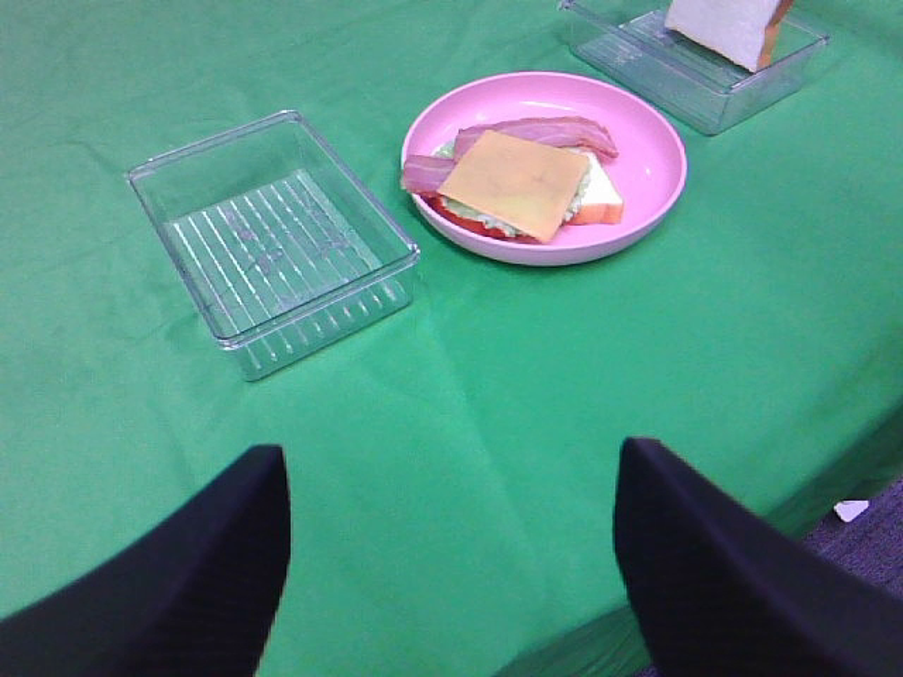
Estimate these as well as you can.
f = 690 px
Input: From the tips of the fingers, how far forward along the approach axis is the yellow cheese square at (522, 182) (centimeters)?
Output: about 39cm
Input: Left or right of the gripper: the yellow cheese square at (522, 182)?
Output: right
